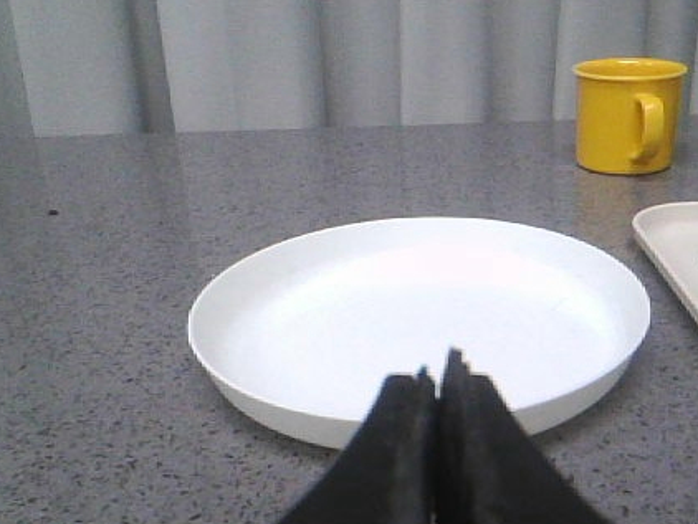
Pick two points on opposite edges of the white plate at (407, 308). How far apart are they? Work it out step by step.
Actual size: about 17.6 cm
Edge pixels: (189, 347), (650, 312)
Size in the image = sqrt((650 - 189)^2 + (347 - 312)^2) = 462 px
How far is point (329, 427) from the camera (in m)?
0.257
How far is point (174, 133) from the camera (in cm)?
70.3
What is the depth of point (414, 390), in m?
0.116
